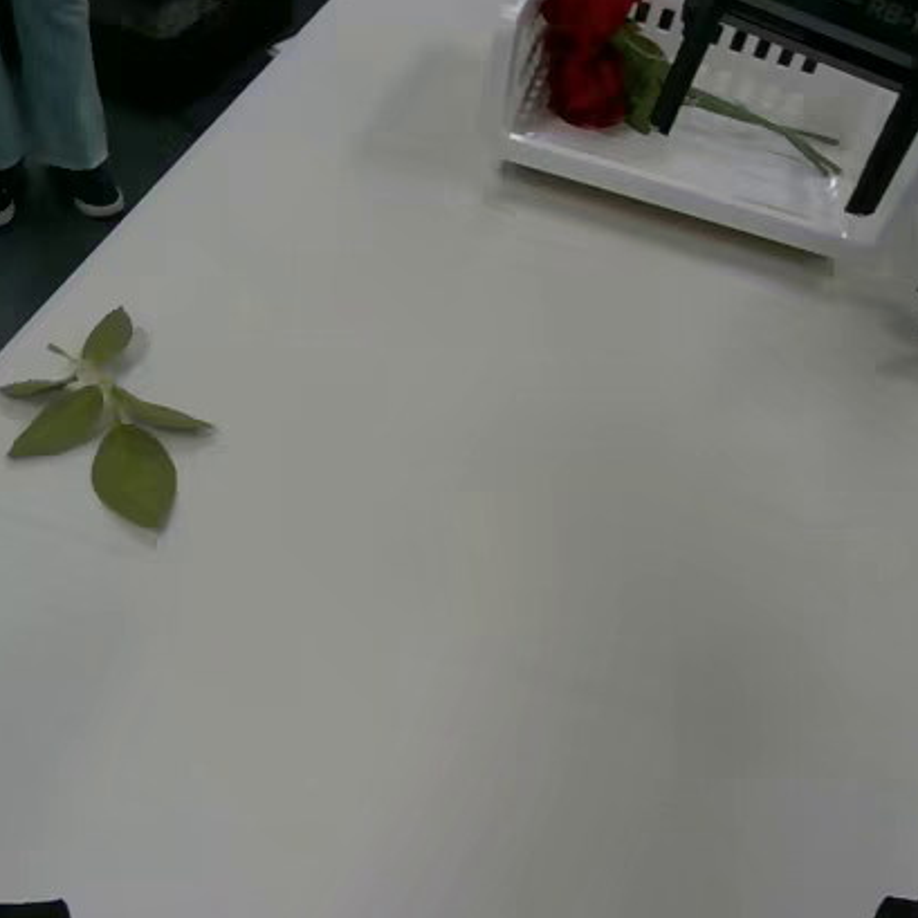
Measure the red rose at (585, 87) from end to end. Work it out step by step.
Actual span ≈ 6.6 cm
Edge pixels: (551, 87), (622, 87)
Apparent span = 622 - 551 = 71 px
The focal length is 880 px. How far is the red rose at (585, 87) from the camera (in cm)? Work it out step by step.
Depth = focal length · actual span / apparent span = 880 · 6.6 / 71 = 81.8 cm
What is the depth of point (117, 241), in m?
0.609
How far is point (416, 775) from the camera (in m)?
0.411
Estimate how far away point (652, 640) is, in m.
0.482
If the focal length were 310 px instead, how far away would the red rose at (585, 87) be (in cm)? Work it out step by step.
Depth = focal length · actual span / apparent span = 310 · 6.6 / 71 = 28.8 cm
